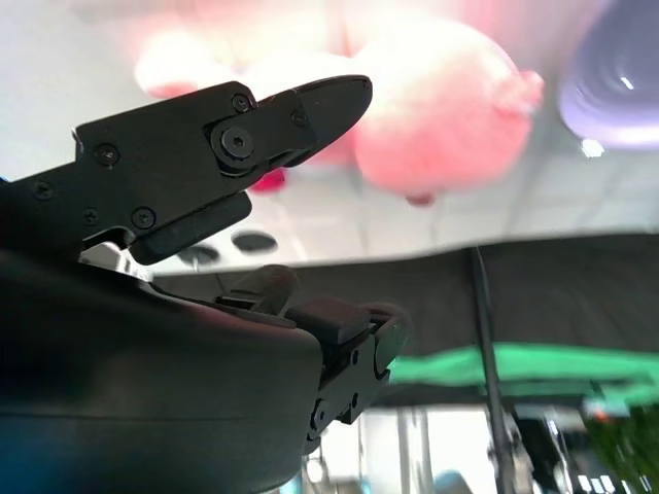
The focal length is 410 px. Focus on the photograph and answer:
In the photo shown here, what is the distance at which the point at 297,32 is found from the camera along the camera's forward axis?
0.854 feet

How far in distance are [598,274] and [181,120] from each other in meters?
0.999

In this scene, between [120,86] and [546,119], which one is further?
[546,119]

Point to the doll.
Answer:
(432, 103)

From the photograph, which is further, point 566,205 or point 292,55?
point 566,205

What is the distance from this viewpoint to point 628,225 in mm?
508

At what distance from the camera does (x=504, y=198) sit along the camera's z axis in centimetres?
44.6

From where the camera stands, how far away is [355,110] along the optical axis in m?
0.110

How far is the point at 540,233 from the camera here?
0.520 metres

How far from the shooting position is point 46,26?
9.92 inches

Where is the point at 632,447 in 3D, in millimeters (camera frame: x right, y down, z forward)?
(2585, 1700, 3454)

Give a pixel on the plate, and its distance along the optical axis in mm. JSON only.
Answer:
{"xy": [618, 82], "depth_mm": 293}

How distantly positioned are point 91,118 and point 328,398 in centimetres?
32.4

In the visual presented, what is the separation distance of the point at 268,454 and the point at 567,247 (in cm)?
99.0

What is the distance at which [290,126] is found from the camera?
0.093 meters

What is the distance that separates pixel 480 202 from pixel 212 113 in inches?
16.53

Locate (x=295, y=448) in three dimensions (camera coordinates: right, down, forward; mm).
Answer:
(-8, 41, 84)

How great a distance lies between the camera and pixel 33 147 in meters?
0.352

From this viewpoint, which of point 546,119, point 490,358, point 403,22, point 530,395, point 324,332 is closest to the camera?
point 324,332
